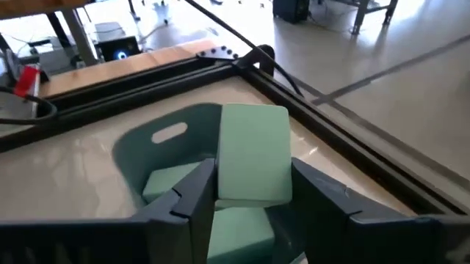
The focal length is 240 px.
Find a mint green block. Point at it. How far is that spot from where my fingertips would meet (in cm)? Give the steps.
Where the fingertips would meet: pixel (257, 170), depth ≈ 10.9 cm
Mint green block: pixel (255, 182), depth ≈ 9.1 cm
Forward = object depth − fingertip depth = 9.1 − 10.9 = -1.8 cm
Right of the fingertips ≈ -0.2 cm
Down from the fingertips ≈ 0.2 cm
Straight-line distance = √(forward² + right² + down²) = √((-1.8)² + (-0.2)² + 0.2²) = 1.8 cm
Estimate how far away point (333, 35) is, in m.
2.63
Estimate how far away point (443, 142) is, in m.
1.40
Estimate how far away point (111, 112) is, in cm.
30.7
